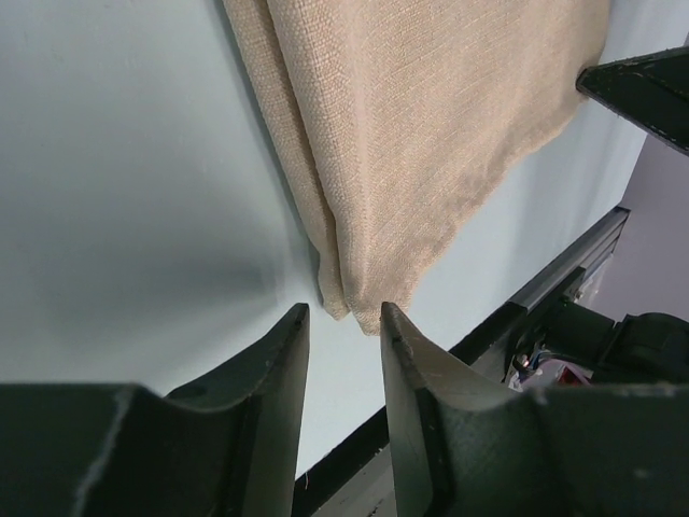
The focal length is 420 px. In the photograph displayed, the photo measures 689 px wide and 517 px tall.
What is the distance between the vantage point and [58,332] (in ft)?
0.326

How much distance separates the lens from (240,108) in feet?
0.366

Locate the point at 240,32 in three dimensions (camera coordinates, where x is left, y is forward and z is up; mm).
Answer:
(26, 101, 55)

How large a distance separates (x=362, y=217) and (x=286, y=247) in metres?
0.028

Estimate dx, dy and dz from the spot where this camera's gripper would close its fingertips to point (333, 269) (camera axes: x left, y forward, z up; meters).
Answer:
(0.004, 0.009, 0.015)

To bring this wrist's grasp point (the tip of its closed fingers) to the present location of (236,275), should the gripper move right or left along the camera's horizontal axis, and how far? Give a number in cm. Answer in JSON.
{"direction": "left", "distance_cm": 3.4}

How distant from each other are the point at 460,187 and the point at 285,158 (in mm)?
117

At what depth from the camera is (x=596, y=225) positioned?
588 mm

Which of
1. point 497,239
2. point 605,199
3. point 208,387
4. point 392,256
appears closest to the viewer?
point 208,387

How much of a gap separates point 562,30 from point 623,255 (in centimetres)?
59.7

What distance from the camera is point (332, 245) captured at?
15.0 centimetres

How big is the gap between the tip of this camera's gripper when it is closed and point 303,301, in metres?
0.021

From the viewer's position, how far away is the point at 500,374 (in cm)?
43.8

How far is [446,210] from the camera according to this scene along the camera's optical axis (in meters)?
0.211

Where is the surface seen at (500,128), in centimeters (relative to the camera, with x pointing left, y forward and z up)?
(-8.0, 22.2, 7.0)

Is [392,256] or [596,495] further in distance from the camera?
[392,256]

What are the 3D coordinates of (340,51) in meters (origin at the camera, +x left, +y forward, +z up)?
(0.002, 0.107, 0.054)

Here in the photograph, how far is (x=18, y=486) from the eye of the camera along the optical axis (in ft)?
0.098

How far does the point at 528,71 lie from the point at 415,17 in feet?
0.350

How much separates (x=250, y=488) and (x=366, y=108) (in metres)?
0.117

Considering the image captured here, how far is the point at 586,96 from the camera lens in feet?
0.942

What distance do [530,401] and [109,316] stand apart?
0.104m

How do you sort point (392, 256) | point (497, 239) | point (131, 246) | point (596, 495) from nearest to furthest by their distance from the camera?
point (596, 495)
point (131, 246)
point (392, 256)
point (497, 239)

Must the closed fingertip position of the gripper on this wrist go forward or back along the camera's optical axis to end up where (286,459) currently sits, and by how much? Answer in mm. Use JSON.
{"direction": "back", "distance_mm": 48}

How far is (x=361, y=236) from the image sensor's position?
0.152 metres

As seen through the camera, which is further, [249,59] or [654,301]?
[654,301]
